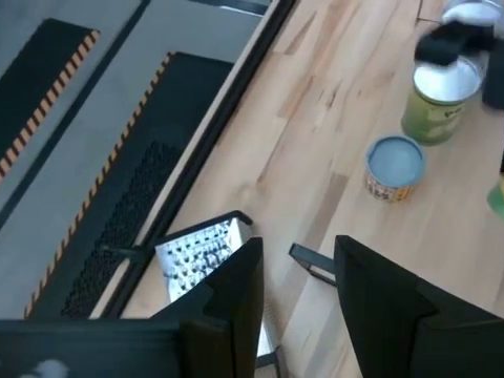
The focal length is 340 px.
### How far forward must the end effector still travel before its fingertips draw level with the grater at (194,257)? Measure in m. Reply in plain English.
Moving straight along its axis, the tool tip reaches the level of the grater at (194,257) after 0.280 m.

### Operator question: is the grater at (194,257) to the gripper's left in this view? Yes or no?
Yes

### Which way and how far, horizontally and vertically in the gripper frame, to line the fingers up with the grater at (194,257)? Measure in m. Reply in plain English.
The sideways and vertical offset from the gripper's axis to the grater at (194,257) is 0.102 m left and 0.169 m down.

